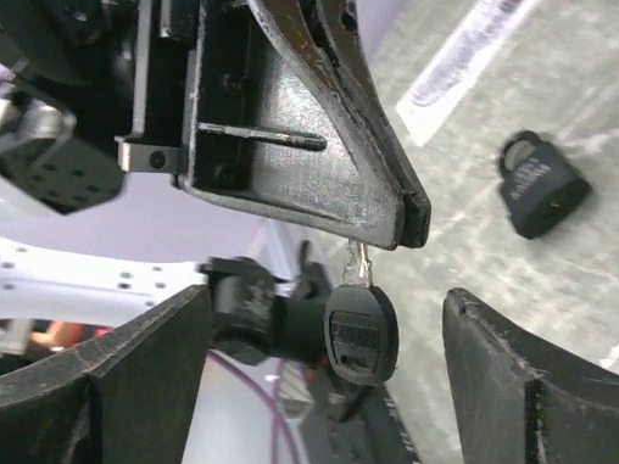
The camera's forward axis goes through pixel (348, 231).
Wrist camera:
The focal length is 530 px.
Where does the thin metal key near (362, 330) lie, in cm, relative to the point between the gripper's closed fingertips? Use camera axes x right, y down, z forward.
[0.9, 0.7, -1.1]
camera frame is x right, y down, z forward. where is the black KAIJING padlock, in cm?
[13.1, -2.9, 35.2]
